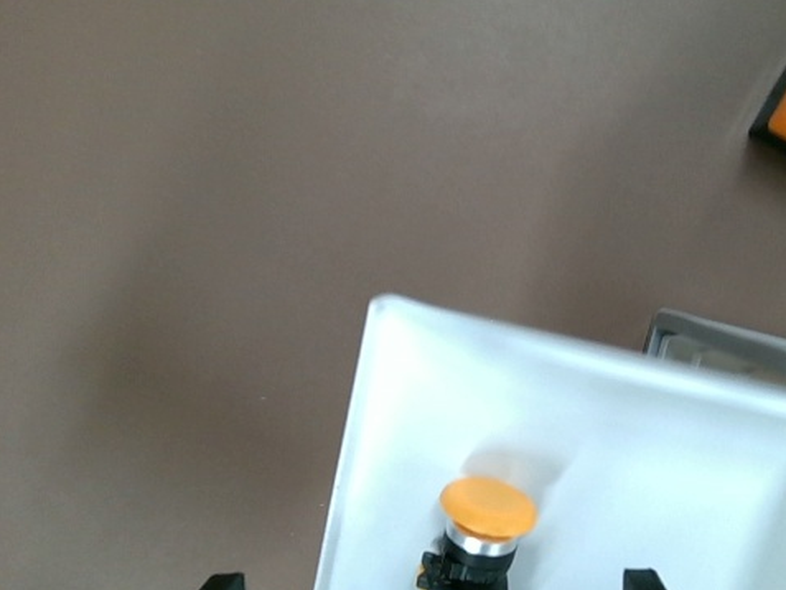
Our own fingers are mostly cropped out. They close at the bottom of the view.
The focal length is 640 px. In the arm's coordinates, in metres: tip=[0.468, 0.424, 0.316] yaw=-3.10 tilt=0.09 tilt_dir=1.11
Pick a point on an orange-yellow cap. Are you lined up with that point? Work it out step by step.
Orange-yellow cap: pixel (485, 506)
Going straight down, the gripper lands at: (458, 447)
Error right in the picture ≈ 0.011 m
Error up in the picture ≈ -0.016 m
Picture right, in the arm's axes = (cos(yaw), sin(yaw)) = (cos(-3.10), sin(-3.10)) = (-0.999, -0.042)
Picture up, in the arm's axes = (-sin(yaw), cos(yaw)) = (0.042, -0.999)
Move = error right * picture right + error up * picture up = 0.011 * (-0.999, -0.042) + (-0.016) * (0.042, -0.999) = (-0.012, 0.016) m
Goal = tip + move = (0.468, 0.424) + (-0.012, 0.016) = (0.456, 0.440) m
Length of the move = sqrt((-0.012)^2 + 0.016^2) = 0.02000 m
Lined up (within 0.02 m)? 0.02000 >= 0.02, so no
